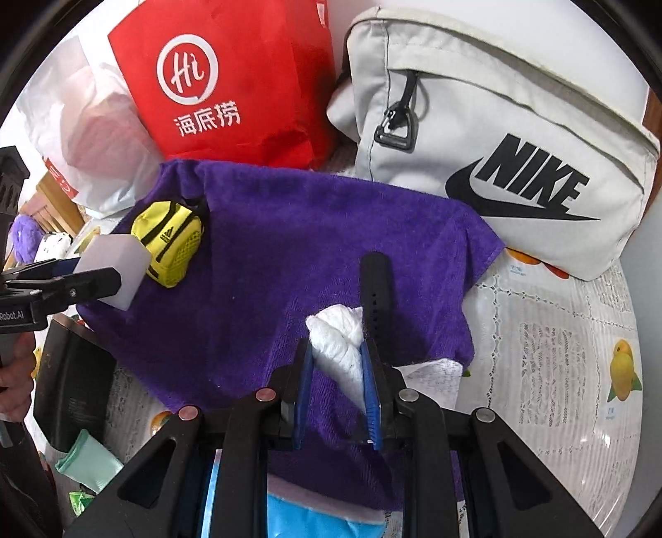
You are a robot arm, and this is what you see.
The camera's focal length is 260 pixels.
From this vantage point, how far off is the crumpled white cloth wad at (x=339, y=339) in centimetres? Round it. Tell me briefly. Maybe 11 cm.
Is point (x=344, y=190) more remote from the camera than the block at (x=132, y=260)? Yes
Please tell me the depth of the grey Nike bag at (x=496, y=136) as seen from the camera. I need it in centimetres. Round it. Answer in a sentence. That's 13 cm.
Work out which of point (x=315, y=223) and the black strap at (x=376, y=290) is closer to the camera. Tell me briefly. The black strap at (x=376, y=290).
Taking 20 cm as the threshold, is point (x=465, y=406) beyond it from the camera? No
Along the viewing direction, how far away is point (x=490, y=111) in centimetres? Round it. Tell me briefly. 12 cm from the camera.
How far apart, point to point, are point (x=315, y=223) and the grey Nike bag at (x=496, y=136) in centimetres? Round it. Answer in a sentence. It's about 16 cm.
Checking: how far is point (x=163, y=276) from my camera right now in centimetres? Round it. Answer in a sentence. I'd say 18 cm.
